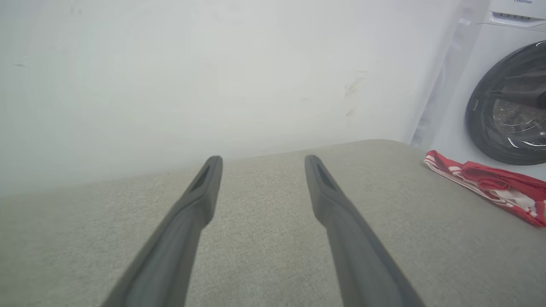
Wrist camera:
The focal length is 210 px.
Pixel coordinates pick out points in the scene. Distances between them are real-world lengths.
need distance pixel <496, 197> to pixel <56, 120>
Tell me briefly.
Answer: 83.4 centimetres
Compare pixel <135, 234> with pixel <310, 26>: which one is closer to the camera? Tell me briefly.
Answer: Pixel <135, 234>, I think.
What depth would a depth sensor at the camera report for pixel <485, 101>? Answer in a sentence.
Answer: It's roughly 83.8 centimetres from the lens.
